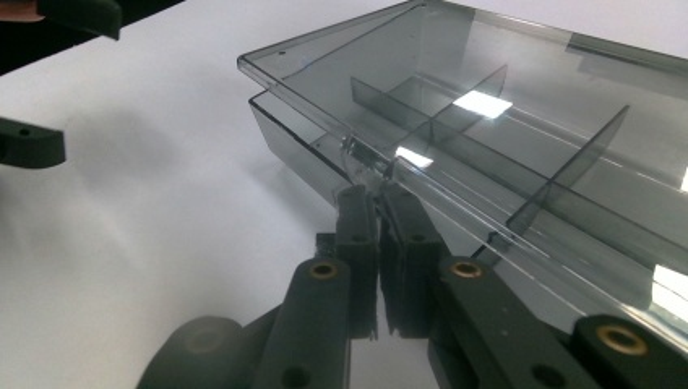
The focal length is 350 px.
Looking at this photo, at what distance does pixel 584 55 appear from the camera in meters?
0.156

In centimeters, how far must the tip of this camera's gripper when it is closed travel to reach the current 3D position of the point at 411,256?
4.1

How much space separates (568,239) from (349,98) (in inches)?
5.13

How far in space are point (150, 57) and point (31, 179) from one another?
154 millimetres

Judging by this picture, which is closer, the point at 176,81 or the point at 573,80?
the point at 573,80

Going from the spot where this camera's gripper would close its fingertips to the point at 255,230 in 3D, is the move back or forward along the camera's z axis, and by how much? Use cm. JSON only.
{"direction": "forward", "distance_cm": 6.1}

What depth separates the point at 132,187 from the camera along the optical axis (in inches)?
8.33

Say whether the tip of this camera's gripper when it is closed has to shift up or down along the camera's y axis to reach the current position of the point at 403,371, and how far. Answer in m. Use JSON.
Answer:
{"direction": "down", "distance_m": 0.055}

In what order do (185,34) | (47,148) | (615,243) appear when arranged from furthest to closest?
(185,34), (47,148), (615,243)

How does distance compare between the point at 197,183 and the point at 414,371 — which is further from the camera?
the point at 197,183

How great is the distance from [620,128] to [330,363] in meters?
0.181

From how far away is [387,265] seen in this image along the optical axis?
0.083m

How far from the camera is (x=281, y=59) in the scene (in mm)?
172

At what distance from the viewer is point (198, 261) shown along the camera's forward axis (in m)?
0.167

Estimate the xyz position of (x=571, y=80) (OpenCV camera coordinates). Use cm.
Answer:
(11.0, -5.5, 16.8)

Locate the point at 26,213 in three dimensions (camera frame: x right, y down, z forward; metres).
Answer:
(-0.192, 0.012, 0.213)

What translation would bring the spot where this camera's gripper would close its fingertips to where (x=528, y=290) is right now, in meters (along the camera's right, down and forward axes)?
(0.052, 0.026, 0.004)

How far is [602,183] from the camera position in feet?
0.509

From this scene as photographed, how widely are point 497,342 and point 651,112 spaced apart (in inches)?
6.32

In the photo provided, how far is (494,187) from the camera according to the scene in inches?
6.18

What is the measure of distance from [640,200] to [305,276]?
0.154 m

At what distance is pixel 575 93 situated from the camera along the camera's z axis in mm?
171

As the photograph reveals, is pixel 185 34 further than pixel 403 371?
Yes

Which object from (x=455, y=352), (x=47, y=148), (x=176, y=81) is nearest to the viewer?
(x=455, y=352)

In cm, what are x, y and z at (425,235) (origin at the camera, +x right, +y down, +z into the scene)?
(1.7, 0.9, 7.4)

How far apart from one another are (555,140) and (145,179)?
231mm

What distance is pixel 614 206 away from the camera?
0.147 metres
